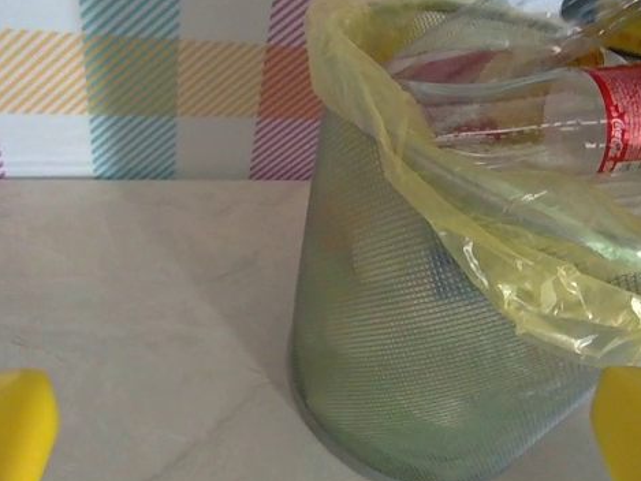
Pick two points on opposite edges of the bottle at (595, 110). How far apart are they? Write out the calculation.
Real size ≈ 5.2 cm
Edge pixels: (593, 69), (600, 173)
Apparent size = sqrt((600 - 593)^2 + (173 - 69)^2) = 104 px
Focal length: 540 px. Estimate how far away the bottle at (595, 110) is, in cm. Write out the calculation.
Distance from the camera = focal length * real size / apparent size = 540 * 5.2 / 104 = 27.0 cm
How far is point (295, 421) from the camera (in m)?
0.416
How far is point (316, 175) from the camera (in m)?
0.329
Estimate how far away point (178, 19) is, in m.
0.509
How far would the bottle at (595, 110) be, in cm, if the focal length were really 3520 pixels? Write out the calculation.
Distance from the camera = focal length * real size / apparent size = 3520 * 5.2 / 104 = 176.0 cm
